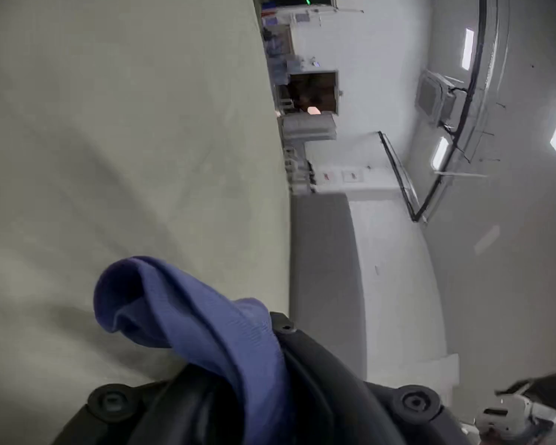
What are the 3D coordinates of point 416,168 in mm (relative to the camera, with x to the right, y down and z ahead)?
(5736, -2204, 7423)

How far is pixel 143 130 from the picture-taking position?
17.2 centimetres

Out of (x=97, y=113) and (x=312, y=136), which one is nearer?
(x=97, y=113)

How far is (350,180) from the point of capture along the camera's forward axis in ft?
26.868

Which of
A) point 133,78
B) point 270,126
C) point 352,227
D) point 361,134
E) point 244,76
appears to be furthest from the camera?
point 361,134

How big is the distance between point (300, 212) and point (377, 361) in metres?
6.089

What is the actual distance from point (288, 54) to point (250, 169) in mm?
6236

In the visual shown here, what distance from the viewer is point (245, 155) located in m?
0.521

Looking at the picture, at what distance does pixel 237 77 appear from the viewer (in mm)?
482

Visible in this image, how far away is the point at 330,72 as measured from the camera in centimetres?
561.0

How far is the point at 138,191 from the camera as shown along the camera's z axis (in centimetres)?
16.8

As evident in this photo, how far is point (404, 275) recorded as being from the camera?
20.612 ft

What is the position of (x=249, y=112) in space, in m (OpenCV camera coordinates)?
(-0.081, -0.332, 0.583)

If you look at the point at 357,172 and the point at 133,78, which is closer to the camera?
the point at 133,78

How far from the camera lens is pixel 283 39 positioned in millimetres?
4414

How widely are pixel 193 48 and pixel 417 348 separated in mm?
7754

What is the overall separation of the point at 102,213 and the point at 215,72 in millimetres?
358

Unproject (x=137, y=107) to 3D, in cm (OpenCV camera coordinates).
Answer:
(-13.8, -11.6, 16.1)

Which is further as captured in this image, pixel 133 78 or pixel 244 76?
pixel 244 76

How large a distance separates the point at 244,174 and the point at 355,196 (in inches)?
334.11

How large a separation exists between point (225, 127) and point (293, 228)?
130.7 centimetres

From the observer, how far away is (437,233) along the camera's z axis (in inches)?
236.10

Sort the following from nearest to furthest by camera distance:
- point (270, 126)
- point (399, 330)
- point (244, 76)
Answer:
point (244, 76), point (270, 126), point (399, 330)
